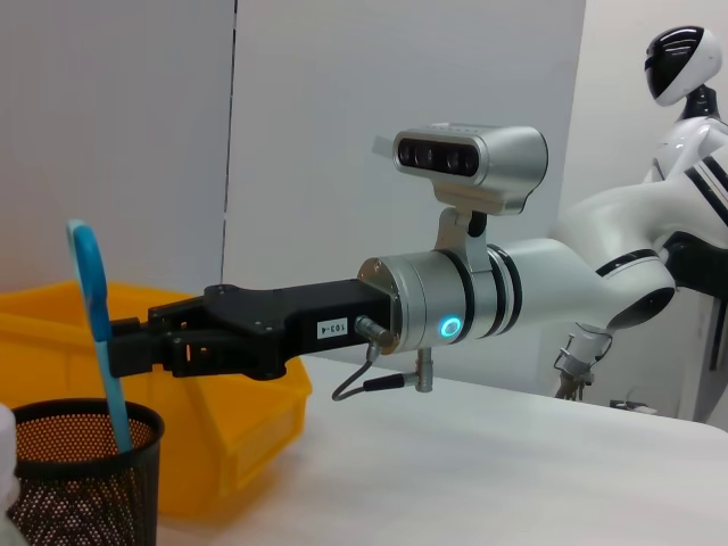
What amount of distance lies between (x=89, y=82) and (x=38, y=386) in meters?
0.28

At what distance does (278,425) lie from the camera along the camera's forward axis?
0.50 meters

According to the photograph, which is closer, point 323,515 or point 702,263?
point 323,515

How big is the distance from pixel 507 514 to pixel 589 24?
2.34 metres

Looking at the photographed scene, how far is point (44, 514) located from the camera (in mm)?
301

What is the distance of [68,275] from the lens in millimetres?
611

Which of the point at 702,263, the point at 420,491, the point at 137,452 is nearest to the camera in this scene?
the point at 137,452

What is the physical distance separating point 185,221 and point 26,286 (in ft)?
0.81

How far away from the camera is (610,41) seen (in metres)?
2.46

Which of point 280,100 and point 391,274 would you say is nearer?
point 391,274

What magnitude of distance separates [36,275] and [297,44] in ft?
1.36

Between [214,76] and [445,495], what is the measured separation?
54.2 cm

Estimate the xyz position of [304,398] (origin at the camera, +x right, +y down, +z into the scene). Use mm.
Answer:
(-40, 95, 537)

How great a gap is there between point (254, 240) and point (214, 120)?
0.15 meters

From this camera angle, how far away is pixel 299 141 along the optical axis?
834mm

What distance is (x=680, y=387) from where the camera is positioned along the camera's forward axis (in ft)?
7.67

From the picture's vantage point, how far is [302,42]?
0.82 metres

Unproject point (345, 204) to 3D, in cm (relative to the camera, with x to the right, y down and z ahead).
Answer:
(-1.3, -8.7, 83.0)

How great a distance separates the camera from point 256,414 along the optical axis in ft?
1.81

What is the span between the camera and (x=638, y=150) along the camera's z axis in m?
2.45

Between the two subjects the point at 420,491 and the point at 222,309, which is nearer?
the point at 222,309

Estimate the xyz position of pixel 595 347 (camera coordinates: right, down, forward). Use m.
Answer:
(0.643, 0.192, 1.876)

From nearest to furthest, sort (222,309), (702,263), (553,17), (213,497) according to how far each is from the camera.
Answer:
(222,309)
(213,497)
(553,17)
(702,263)
